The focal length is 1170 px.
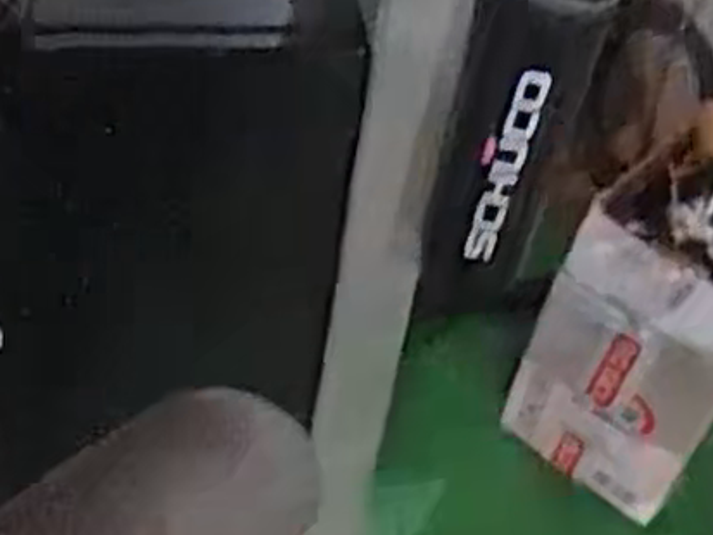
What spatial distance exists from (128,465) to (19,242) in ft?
0.74

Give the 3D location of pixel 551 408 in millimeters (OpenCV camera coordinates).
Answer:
(235, 171, 1464)

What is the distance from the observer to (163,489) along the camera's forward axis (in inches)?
27.03

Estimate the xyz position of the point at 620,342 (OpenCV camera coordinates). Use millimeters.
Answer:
(291, 83, 1344)

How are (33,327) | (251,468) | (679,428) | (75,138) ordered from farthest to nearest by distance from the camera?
1. (679,428)
2. (33,327)
3. (75,138)
4. (251,468)

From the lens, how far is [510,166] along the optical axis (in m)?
0.76

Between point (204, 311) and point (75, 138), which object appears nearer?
point (75, 138)

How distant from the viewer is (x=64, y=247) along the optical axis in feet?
2.73

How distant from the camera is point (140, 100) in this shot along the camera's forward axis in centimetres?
76.6

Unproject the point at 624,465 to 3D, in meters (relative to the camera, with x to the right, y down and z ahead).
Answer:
(0.320, 0.238, 1.465)

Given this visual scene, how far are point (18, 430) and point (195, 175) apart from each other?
0.26 metres

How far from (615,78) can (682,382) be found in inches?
24.48

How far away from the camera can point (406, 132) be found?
82.6cm

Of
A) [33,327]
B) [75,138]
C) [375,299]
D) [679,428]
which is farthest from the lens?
[679,428]

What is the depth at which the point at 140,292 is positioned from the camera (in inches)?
34.06

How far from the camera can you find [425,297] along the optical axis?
151.0cm

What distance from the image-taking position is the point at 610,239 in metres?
1.27

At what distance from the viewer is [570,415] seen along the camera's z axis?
4.773 feet

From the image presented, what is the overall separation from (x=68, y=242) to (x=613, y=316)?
0.70m

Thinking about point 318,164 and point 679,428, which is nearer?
point 318,164

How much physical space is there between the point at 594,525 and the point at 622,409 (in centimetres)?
22.0

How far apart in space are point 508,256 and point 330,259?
24.85 inches
